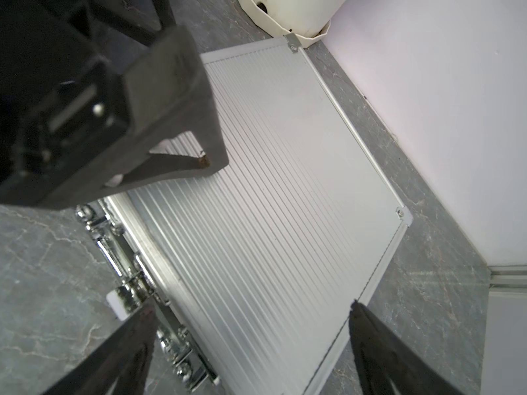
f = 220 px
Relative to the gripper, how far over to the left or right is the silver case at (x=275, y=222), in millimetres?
20mm right.
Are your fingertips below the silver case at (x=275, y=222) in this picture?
Yes.
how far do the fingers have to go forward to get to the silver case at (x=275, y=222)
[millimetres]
95mm.
